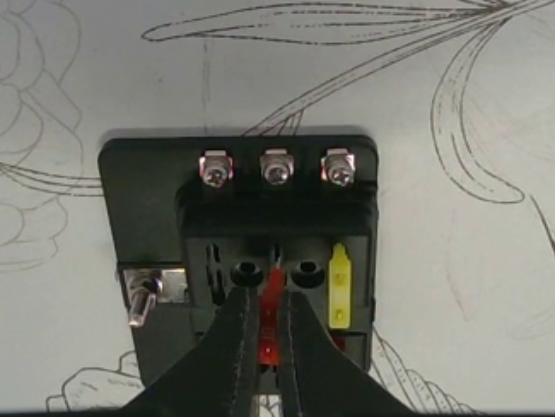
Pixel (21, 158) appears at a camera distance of 17.5 centimeters.
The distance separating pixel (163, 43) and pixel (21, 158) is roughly 5.0 centimeters.
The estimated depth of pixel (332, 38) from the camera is 15.5 centimeters.
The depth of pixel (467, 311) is 19.5 centimeters.
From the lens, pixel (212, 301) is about 17.5 centimeters away.
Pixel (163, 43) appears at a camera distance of 15.8 centimeters.
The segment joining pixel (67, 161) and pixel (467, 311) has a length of 12.0 centimeters.
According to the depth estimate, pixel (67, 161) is 17.4 centimeters from the camera.
